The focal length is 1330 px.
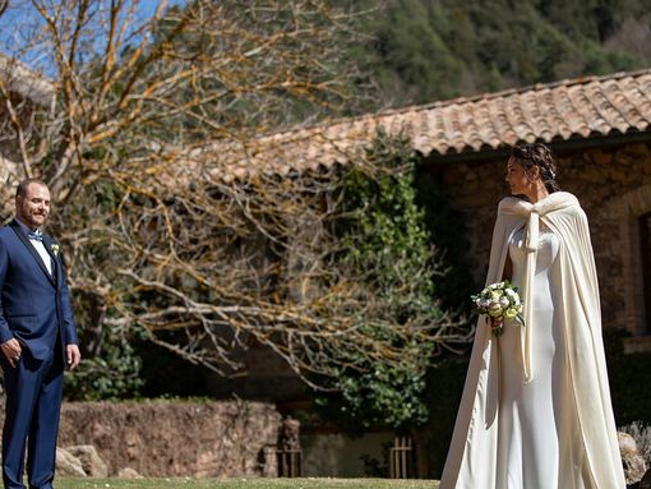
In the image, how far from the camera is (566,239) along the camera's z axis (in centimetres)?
729

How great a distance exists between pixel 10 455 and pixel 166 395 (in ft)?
40.9

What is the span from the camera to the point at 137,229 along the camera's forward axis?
17.3 metres

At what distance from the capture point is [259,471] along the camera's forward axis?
1926cm

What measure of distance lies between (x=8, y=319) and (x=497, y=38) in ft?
126

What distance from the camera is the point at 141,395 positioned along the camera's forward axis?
21.1 m

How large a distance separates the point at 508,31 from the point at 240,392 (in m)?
27.2

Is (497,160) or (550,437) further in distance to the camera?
(497,160)

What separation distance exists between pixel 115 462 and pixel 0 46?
5.45 m

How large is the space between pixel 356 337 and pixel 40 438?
9.35 m

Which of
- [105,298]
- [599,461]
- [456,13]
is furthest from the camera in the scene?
[456,13]

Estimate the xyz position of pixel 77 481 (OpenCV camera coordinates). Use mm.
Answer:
(-2105, 2013, 11225)

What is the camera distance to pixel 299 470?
19.5 m

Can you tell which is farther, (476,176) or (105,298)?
(476,176)

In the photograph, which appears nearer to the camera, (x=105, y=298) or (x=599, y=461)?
(x=599, y=461)

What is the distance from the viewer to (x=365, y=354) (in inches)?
720

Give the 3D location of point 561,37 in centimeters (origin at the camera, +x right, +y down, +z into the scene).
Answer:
(782, -686, 4401)

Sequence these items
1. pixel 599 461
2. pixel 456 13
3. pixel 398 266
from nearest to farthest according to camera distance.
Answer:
1. pixel 599 461
2. pixel 398 266
3. pixel 456 13

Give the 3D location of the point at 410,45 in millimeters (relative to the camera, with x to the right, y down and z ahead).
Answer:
(2685, -6297, 41988)

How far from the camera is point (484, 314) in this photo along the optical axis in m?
7.17

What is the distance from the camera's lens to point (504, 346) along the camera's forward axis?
723 centimetres

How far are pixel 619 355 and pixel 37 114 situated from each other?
8.61m

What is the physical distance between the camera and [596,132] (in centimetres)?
1857
